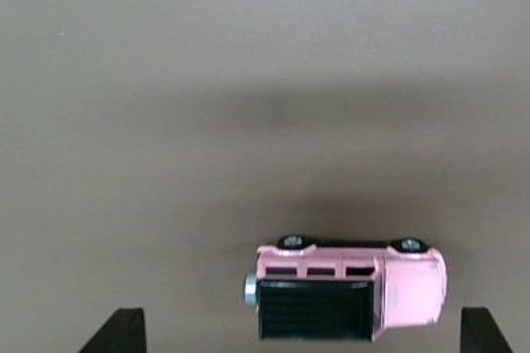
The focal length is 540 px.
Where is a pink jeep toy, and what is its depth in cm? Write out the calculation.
Pixel: (313, 287)
Edges: (244, 286), (445, 288)
Span in pixels = sqrt((445 - 244)^2 + (288 - 286)^2) = 201 px
Real span: about 12.9 cm
Distance from the camera = focal length * real span / span in pixels = 540 * 12.9 / 201 = 34.7 cm
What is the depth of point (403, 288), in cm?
34.2
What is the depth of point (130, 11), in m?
0.336
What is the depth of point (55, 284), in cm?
37.8
